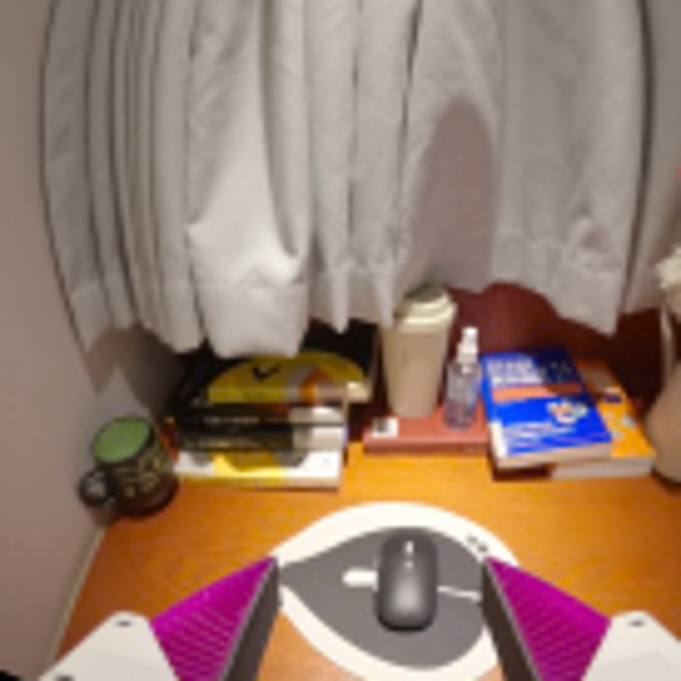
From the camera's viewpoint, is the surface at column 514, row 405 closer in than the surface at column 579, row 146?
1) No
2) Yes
1)
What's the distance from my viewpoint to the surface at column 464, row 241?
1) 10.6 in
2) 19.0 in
2)
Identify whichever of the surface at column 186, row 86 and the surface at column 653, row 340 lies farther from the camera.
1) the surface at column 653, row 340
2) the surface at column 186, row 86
1)
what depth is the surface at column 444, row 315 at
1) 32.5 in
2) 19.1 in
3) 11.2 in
2)
